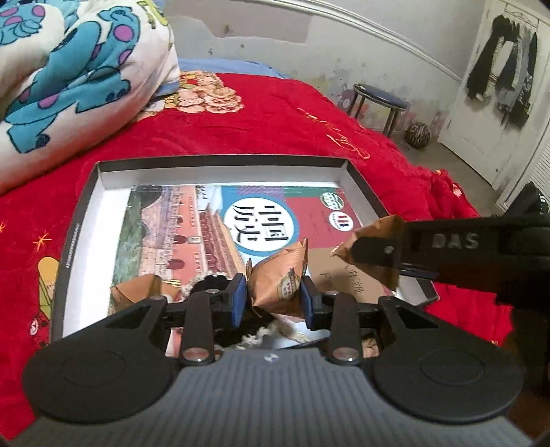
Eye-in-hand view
From where the picture was taken, the spot at pixel (338, 362) is about 5.8 centimeters away.
The spot at pixel (337, 12) sits 101.9 centimeters from the camera.
Along the camera's viewing axis, the spot at pixel (95, 229) is 21.8 centimeters out.
In camera coordinates, the spot at pixel (101, 199) has a depth of 24.5 centimeters.
Of the spot at pixel (101, 253) and the spot at pixel (379, 31), the one sitting further away is the spot at pixel (379, 31).
